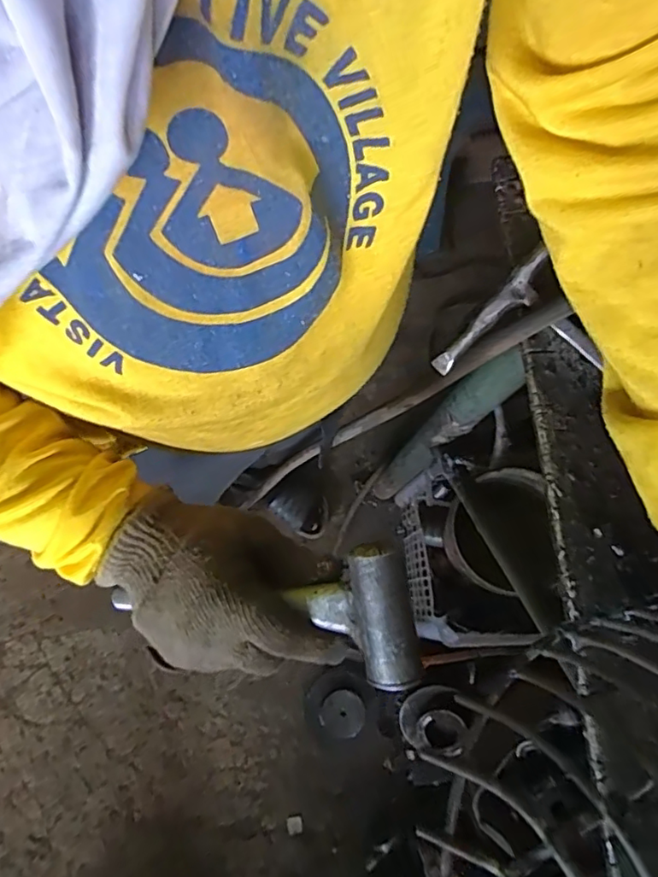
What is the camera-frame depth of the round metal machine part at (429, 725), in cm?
98.3
